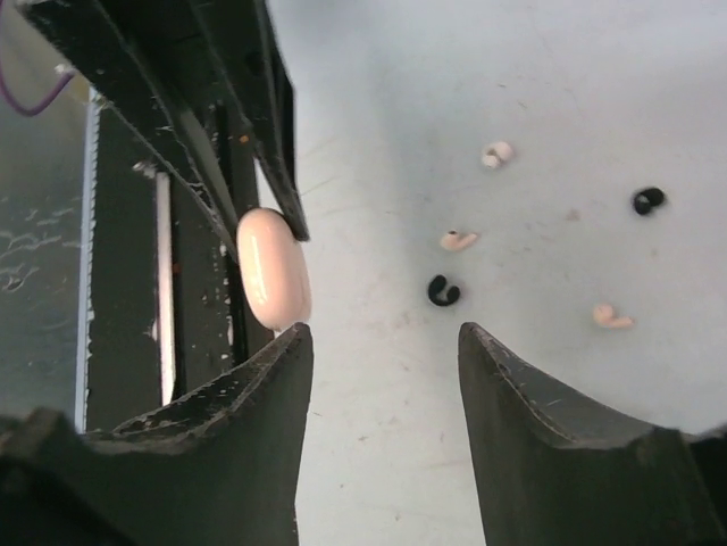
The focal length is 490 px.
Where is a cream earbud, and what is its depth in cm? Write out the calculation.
Position in the image: (273, 266)
Edge pixels: (242, 275), (303, 260)
Size in the image = √((303 − 242)² + (275 − 260)²) = 63 px
Physical size ≈ 2.7 cm
Distance from the camera = focal length × physical size / size in the image = 490 × 2.7 / 63 = 21.0 cm
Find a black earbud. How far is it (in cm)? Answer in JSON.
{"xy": [440, 281], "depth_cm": 39.4}
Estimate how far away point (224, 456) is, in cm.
6.9
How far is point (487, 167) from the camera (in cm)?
43.9
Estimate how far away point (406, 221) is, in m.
0.425
